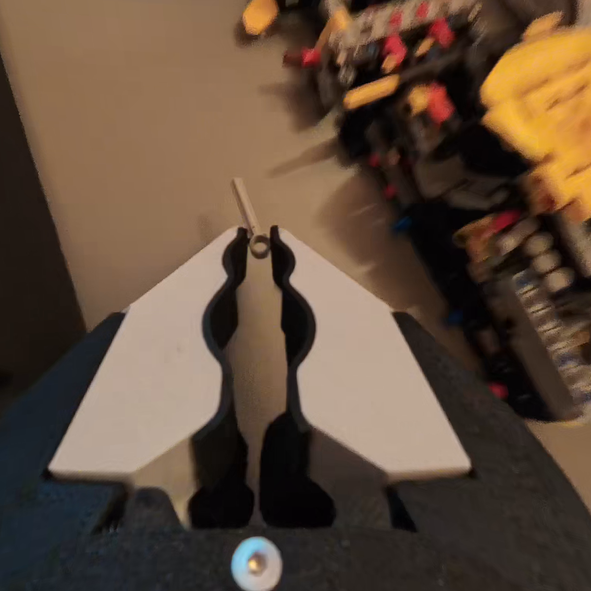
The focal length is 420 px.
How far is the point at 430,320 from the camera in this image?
0.647 feet

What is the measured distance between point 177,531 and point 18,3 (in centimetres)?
20.2

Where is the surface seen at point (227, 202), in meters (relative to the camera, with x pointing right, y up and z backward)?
(-0.029, 0.039, -0.172)

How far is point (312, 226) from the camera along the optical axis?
184 millimetres

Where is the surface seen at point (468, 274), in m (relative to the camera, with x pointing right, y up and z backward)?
(0.072, 0.010, -0.183)

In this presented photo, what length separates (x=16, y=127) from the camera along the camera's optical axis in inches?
5.48

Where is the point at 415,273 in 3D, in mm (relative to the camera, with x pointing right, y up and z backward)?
(54, 11, -199)

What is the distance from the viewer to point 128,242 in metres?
0.16

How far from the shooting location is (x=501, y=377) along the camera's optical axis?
0.19 metres

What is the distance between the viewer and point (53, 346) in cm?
12.7

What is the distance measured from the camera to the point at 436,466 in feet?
0.22

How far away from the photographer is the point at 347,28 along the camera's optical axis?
0.570ft

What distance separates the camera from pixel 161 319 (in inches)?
3.60
